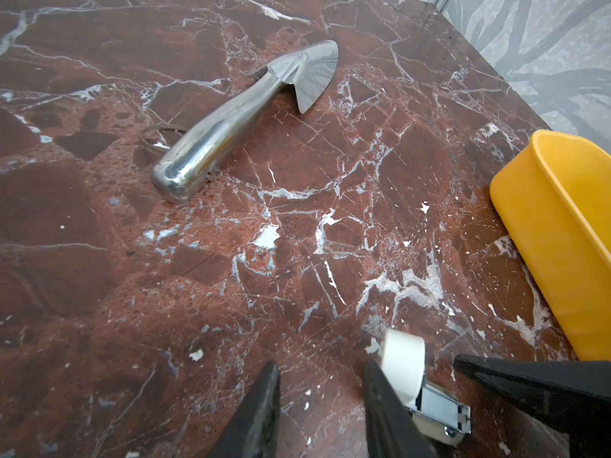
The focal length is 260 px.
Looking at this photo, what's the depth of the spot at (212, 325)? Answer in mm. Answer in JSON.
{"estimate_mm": 150}

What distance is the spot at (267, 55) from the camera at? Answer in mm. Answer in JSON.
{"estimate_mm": 280}

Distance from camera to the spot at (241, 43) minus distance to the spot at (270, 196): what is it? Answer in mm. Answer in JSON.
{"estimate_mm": 78}

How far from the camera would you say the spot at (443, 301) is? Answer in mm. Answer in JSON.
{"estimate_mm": 201}

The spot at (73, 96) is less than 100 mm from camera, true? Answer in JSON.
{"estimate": false}

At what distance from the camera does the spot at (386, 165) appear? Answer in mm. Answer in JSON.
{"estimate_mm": 256}

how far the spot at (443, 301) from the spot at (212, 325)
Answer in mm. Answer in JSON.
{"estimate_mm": 171}

